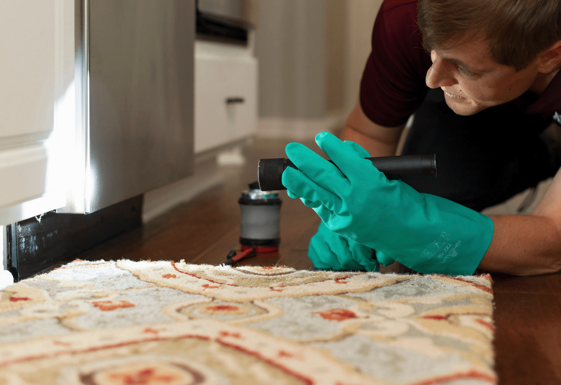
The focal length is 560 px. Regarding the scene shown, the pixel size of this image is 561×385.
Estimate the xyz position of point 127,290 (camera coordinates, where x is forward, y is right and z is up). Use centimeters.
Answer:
(77, -21, -13)

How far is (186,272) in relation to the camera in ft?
2.89

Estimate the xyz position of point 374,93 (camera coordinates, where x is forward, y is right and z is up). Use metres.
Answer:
(1.09, 0.18, 0.19)

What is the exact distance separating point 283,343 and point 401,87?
629 mm

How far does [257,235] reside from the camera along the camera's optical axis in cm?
111

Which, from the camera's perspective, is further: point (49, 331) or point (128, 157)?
point (128, 157)

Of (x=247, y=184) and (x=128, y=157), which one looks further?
(x=247, y=184)

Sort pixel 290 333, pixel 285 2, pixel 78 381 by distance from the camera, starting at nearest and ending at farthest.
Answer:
1. pixel 78 381
2. pixel 290 333
3. pixel 285 2

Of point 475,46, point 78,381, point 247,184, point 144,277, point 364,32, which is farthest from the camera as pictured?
point 364,32

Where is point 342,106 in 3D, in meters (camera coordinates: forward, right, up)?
(4.85, 0.53, 0.74)

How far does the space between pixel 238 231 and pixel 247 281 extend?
18.7 inches

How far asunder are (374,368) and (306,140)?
3387 mm

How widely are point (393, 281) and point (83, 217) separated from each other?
2.07 feet

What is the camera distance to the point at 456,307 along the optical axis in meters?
0.69

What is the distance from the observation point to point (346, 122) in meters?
1.16

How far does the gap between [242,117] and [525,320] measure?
4.94 ft

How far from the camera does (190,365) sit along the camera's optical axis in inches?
20.4

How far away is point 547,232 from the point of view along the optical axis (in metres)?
0.88

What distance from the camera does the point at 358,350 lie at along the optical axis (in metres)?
0.56

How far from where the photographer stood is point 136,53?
43.1 inches

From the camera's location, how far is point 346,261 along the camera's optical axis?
911 mm

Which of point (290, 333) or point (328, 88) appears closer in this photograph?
point (290, 333)

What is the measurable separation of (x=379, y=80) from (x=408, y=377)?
0.69 meters
